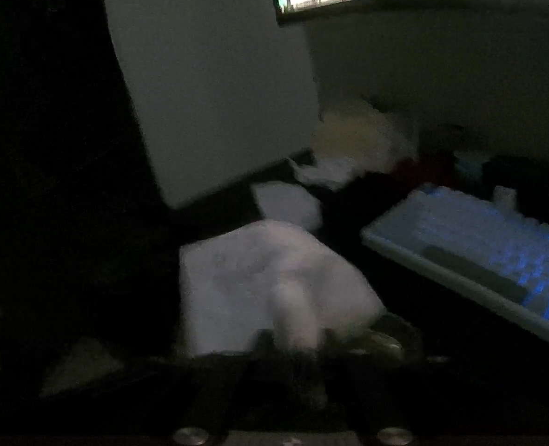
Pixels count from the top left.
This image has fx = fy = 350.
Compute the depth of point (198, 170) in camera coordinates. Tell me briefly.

The depth of point (198, 170) is 103.9 cm.

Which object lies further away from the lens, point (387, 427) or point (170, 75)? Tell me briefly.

In this photo, of point (387, 427) and point (170, 75), the more distant one is point (170, 75).

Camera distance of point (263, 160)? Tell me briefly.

Along the camera's viewing axis, point (263, 160) is 93.6 cm out.

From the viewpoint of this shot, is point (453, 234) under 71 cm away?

yes

